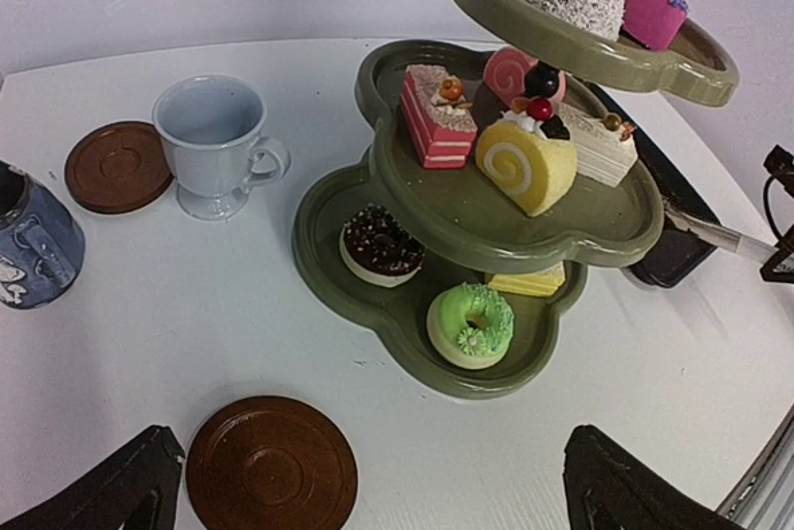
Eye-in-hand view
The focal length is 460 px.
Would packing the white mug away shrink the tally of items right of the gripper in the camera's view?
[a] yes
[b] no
[b]
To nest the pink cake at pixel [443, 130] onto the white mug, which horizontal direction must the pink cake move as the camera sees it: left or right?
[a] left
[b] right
[a]
